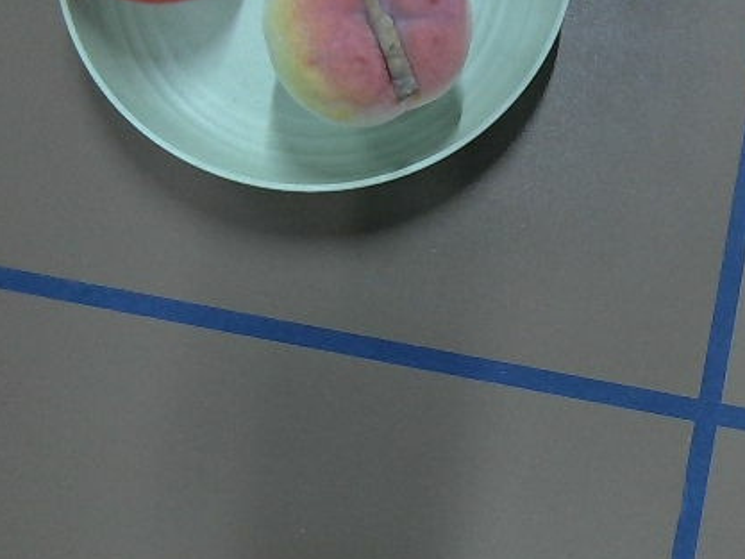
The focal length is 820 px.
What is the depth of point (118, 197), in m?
0.380
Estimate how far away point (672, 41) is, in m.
0.386
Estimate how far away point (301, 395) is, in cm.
37.2
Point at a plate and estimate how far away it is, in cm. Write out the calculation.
Location: (183, 66)
Endpoints: (75, 43), (552, 43)
Size in the image = 552 - 75 = 477 px
Actual size ≈ 20.5 cm
Distance from the camera = focal length · actual size / size in the image = 820 · 20.5 / 477 = 35.2 cm
